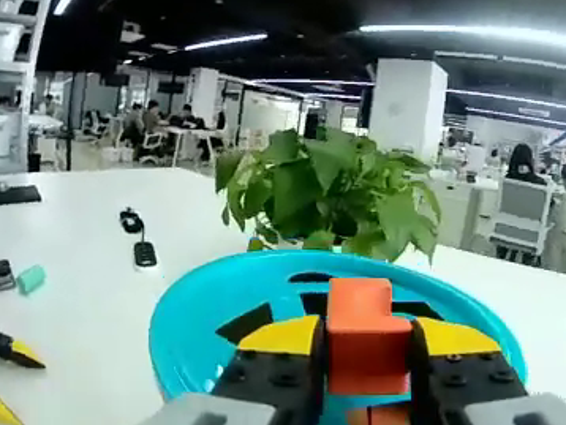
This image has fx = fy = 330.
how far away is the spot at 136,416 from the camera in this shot 28.0 cm.
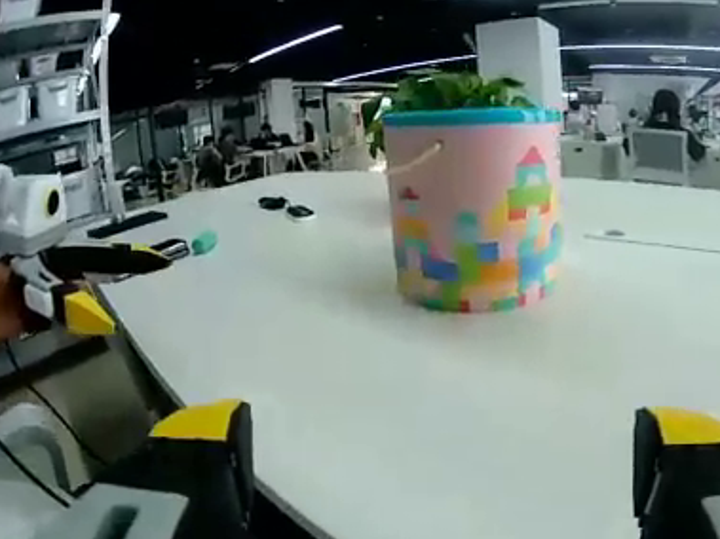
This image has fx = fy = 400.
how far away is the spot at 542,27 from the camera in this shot 463.1 cm.
